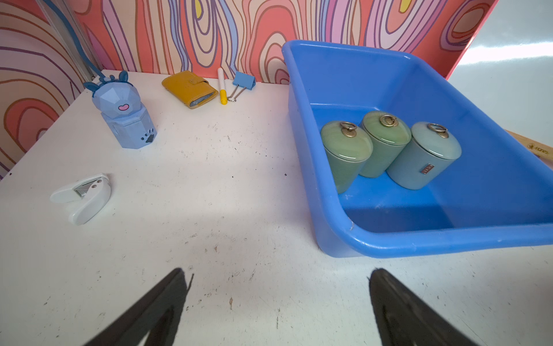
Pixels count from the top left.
Suppose a robot must pull the grey-blue tea canister near 433,149, not push it, so it ends up further off-centre in the image. Which side of the grey-blue tea canister near 433,149 should the gripper hold, left or right?
(1) right (2) left
1
Suppose a tracker confused the two and placed the grey-blue tea canister near 433,149 at the yellow wallet's location. In the image, is its error toward the right or left?
(1) right (2) left
2
In pixel coordinates where y counts downward from the top row, which of the yellow wallet or the grey-blue tea canister near 433,149 has the larger y value?
(1) the yellow wallet (2) the grey-blue tea canister
2
Between saying the yellow wallet is on the photo's right and saying it is on the photo's left, which is the mistake, the first or the second?
(1) the first (2) the second
1
